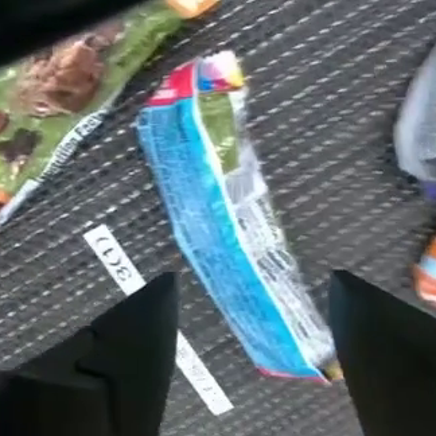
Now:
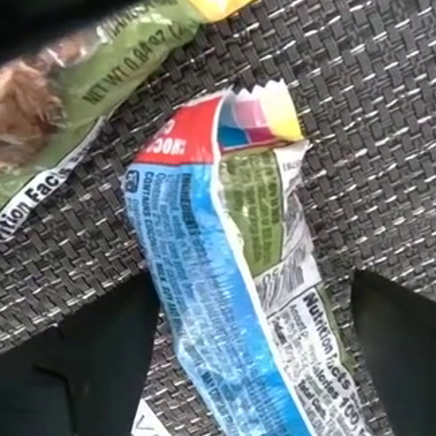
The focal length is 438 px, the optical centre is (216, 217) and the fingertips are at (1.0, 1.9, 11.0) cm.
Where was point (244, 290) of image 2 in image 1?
[217, 183]
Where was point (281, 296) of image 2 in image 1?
[241, 196]
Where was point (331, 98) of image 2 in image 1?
[263, 68]
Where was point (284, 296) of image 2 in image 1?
[243, 197]
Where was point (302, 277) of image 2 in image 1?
[253, 187]
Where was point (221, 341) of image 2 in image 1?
[203, 223]
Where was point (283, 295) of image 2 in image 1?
[242, 196]
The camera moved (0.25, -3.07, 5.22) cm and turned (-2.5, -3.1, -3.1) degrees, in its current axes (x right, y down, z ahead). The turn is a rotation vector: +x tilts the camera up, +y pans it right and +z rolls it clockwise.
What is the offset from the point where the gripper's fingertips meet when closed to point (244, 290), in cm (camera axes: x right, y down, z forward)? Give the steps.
Match in image 1: (217, 183)
Lens distortion: small
Corrected for the turn = (217, 183) rotated by (2.5, 3.1, 3.1) degrees = (243, 164)
Shift in y = 164 - 290 = -126 px
Pixels from centre = 164 - 217 = -53 px
Depth = (focal length * move down - pixels from centre * move ahead) / shift = (438 * (-3.07) - (-53) * 5.22) / (-126) = (-1344.66 - (-276.66)) / (-126) = -1068 / (-126) = 8.5 cm
Right of the camera = (x - centre x) * depth / focal length = (244 - 216) * 8.5 / 438 = 0.5 cm
Down from the camera = (y - centre y) * depth / focal length = (290 - 217) * 8.5 / 438 = 1.4 cm
From the fingertips = (right, down, depth) - fingertips = (0.5, 1.4, 8.5) - (1.0, 1.9, 11.0) = (-0.5, -0.5, -2.5) cm
Is that point where the fingertips would close? maybe
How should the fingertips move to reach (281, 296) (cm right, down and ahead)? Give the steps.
Match in image 1: (241, 196)
Lens distortion: small
Corrected for the turn = (241, 196) rotated by (2.5, 3.1, 3.1) degrees = (267, 179)
Shift in y = 179 - 296 = -117 px
Pixels from centre = 179 - 217 = -38 px
Depth = (focal length * move down - pixels from centre * move ahead) / shift = (438 * (-3.07) - (-38) * 5.22) / (-117) = (-1344.66 - (-198.36)) / (-117) = -1146.3 / (-117) = 9.8 cm
Right of the camera = (x - centre x) * depth / focal length = (281 - 216) * 9.8 / 438 = 1.5 cm
Down from the camera = (y - centre y) * depth / focal length = (296 - 217) * 9.8 / 438 = 1.8 cm
From the fingertips = (right, down, depth) - fingertips = (1.5, 1.8, 9.8) - (1.0, 1.9, 11.0) = (0.5, -0.1, -1.2) cm
Is that point where the fingertips would close? yes
